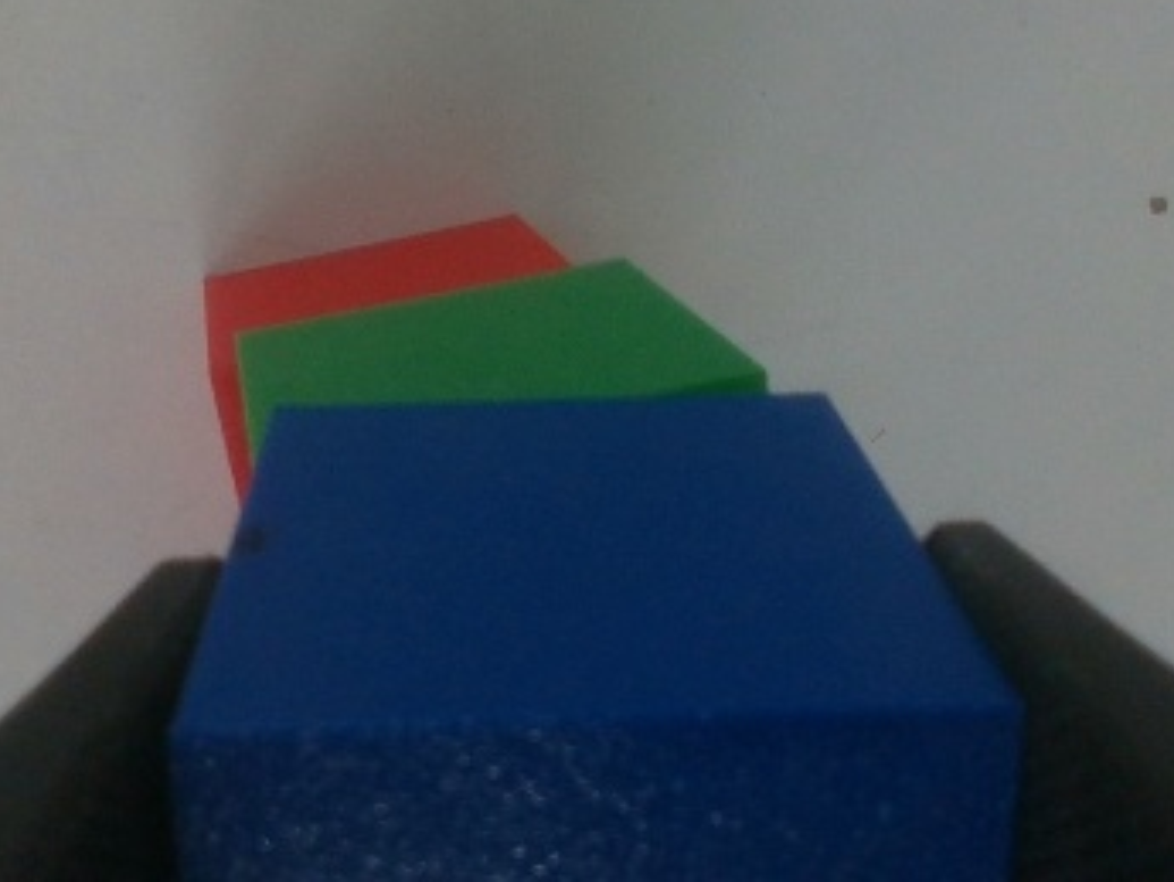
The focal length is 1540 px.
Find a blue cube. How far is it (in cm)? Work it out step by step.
Location: (593, 655)
Endpoints: (202, 638), (974, 638)
Size in the image = 974 − 202 = 772 px
True size ≈ 5.1 cm
Distance from the camera = focal length × true size / size in the image = 1540 × 5.1 / 772 = 10.2 cm
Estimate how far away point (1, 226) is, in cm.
21.9
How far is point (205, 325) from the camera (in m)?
0.226
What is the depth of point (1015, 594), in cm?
10.3
